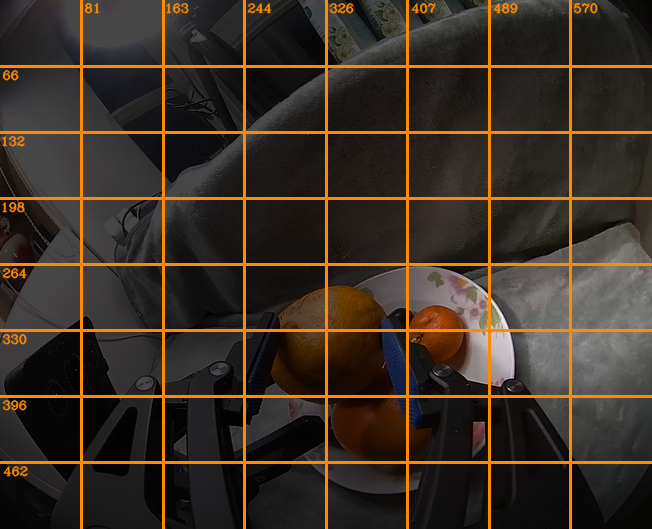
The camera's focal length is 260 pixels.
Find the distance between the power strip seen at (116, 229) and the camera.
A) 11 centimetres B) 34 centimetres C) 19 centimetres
B
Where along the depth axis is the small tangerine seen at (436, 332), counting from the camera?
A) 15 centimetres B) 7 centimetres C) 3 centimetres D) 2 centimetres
A
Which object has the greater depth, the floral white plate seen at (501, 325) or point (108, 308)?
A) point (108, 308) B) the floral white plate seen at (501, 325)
A
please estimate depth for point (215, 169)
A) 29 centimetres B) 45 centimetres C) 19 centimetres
C
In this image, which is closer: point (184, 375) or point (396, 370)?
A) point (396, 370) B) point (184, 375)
A
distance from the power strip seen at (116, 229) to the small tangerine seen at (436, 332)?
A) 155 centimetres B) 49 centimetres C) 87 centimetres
B
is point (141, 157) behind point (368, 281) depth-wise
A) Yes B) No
A
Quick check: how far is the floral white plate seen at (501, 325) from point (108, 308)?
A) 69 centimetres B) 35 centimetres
A
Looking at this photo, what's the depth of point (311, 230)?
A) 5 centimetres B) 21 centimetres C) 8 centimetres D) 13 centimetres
B
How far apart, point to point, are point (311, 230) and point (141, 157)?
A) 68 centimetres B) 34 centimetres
A
